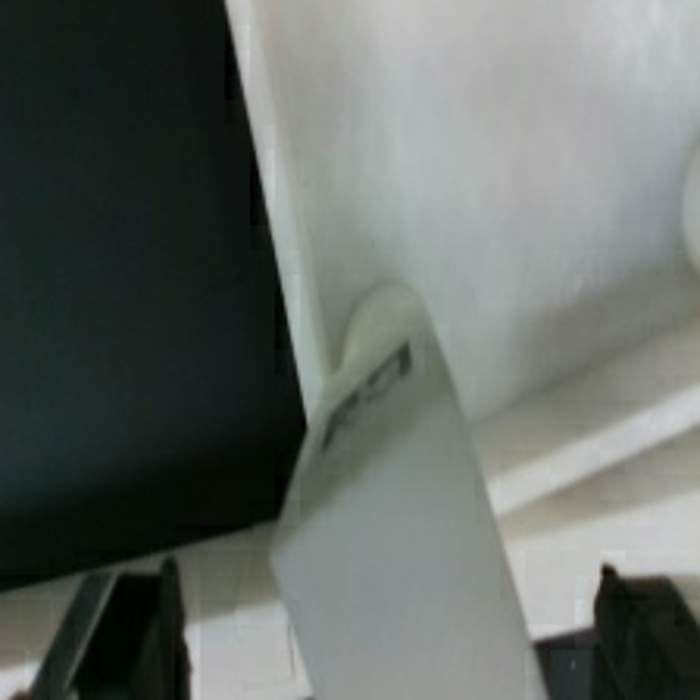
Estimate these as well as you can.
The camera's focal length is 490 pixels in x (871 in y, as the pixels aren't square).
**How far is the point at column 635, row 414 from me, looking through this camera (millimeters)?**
That's 149 mm.

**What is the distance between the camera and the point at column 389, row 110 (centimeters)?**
The depth is 15.5 cm.

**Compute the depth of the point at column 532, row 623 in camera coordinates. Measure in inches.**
Looks like 5.9 in.

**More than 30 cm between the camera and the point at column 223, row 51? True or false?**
false

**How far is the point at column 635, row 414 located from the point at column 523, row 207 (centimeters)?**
~4.9 cm

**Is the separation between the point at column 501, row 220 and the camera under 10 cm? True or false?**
false

